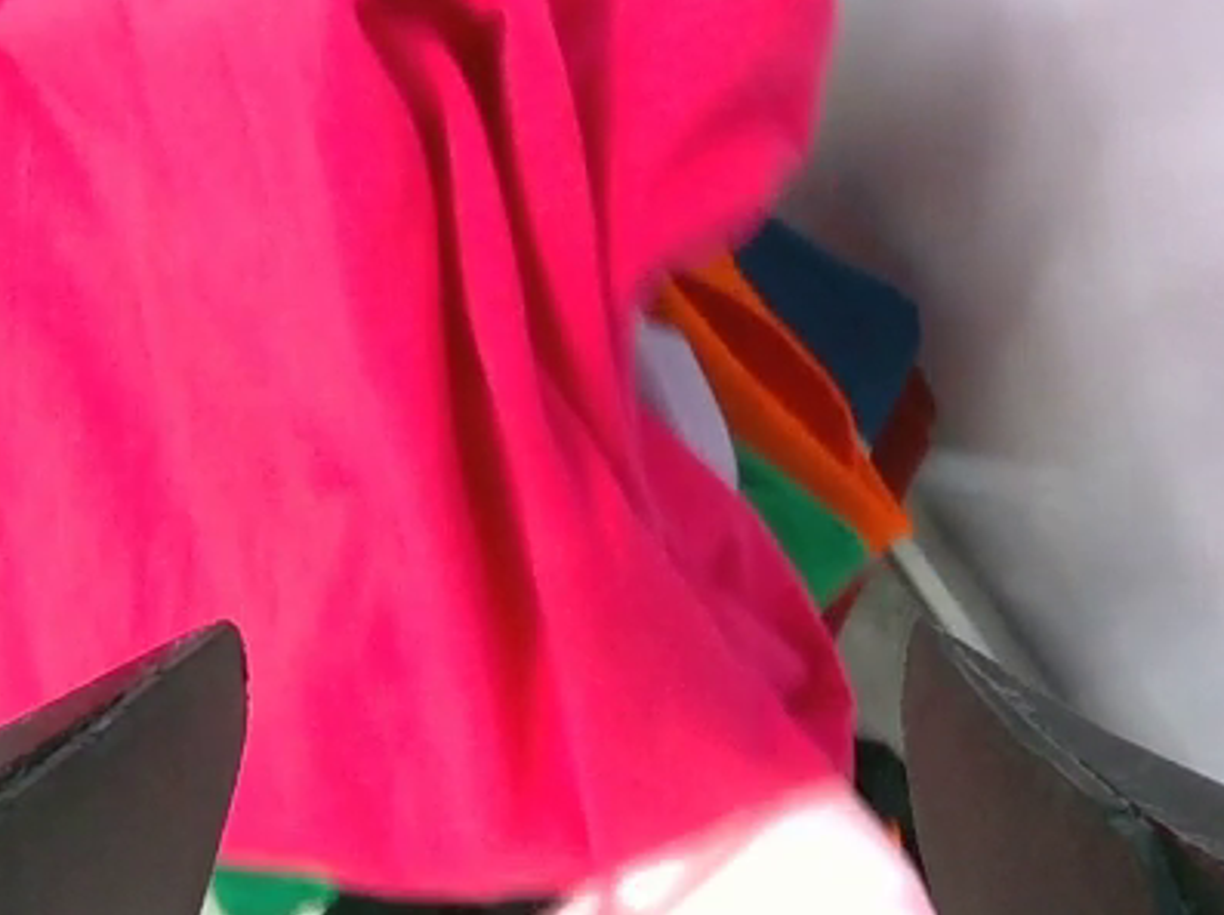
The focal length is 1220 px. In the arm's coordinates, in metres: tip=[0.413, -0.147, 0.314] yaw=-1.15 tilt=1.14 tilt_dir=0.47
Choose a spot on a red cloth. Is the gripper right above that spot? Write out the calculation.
Red cloth: pixel (334, 192)
Where the gripper would land: (627, 716)
Gap right in the picture ~ -0.039 m
Gap up in the picture ~ 0.074 m
Picture right, in the arm's axes = (cos(yaw), sin(yaw)) = (cos(-1.15), sin(-1.15)) = (0.408, -0.913)
Picture up, in the arm's axes = (-sin(yaw), cos(yaw)) = (0.913, 0.408)
Move = gap right * picture right + gap up * picture up = -0.039 * (0.408, -0.913) + 0.074 * (0.913, 0.408) = (0.052, 0.066) m
Target = tip + move = (0.413, -0.147) + (0.052, 0.066) = (0.465, -0.081) m
Length of the move = sqrt(0.052**2 + 0.066**2) = 0.084 m
Lined up (within 0.02 m)? 0.084 >= 0.02, so no
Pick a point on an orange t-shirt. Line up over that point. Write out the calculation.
Orange t-shirt: pixel (781, 405)
Where the gripper would land: (627, 716)
Gap right in the picture ~ 0.032 m
Gap up in the picture ~ 0.086 m
Picture right, in the arm's axes = (cos(yaw), sin(yaw)) = (cos(-1.15), sin(-1.15)) = (0.408, -0.913)
Picture up, in the arm's axes = (-sin(yaw), cos(yaw)) = (0.913, 0.408)
Move = gap right * picture right + gap up * picture up = 0.032 * (0.408, -0.913) + 0.086 * (0.913, 0.408) = (0.092, 0.006) m
Target = tip + move = (0.413, -0.147) + (0.092, 0.006) = (0.505, -0.141) m
Length of the move = sqrt(0.092**2 + 0.006**2) = 0.092 m
Lined up before moving (within 0.02 m)? 0.092 >= 0.02, so no
